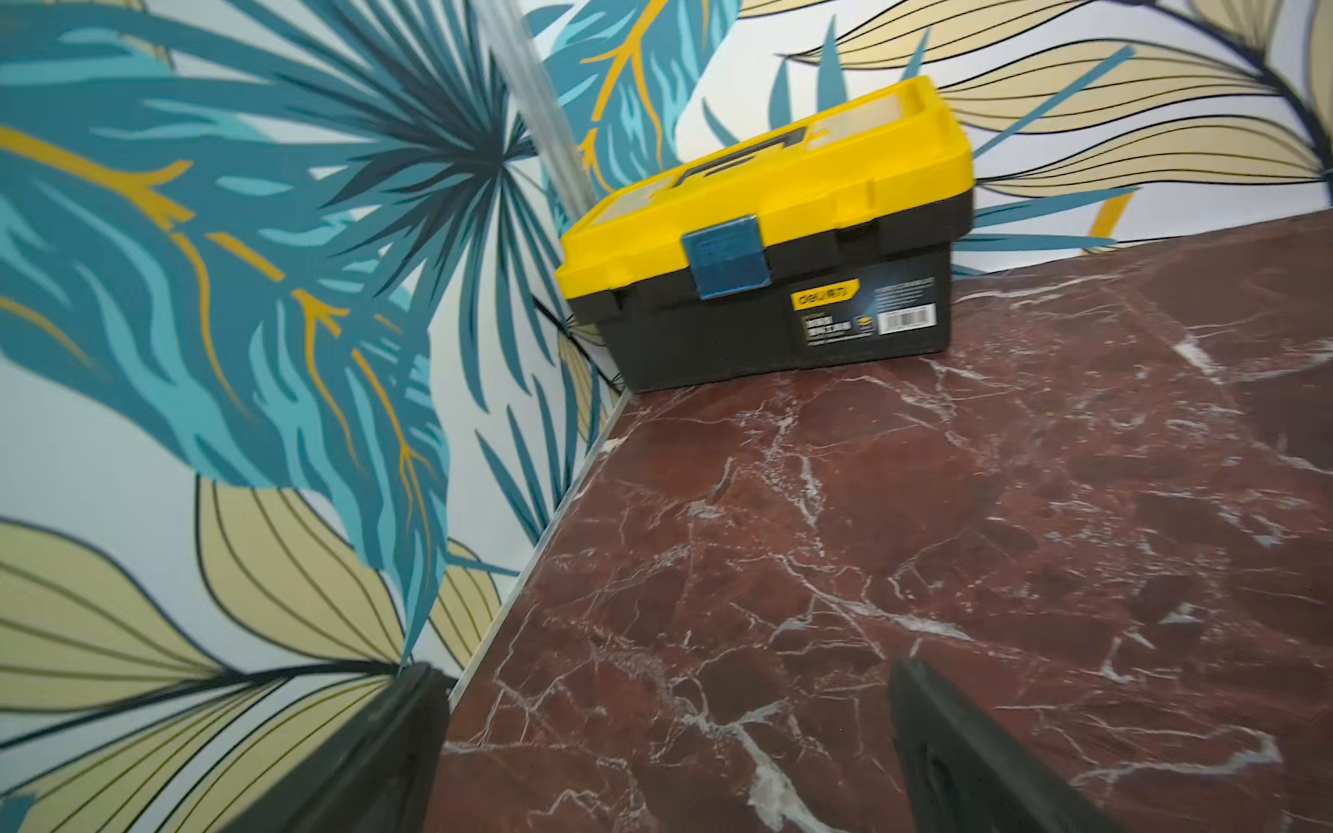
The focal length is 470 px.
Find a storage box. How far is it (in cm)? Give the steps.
Position in the image: (770, 258)
Opposite edges: (604, 336), (971, 197)
Apparent span = sqrt((971 - 604)^2 + (336 - 197)^2) = 392 px
Actual span ≈ 32.9 cm
Distance from the camera = focal length * actual span / apparent span = 470 * 32.9 / 392 = 39.4 cm
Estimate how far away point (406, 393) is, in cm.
37.5
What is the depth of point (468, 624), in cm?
41.2
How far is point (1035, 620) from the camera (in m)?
0.234
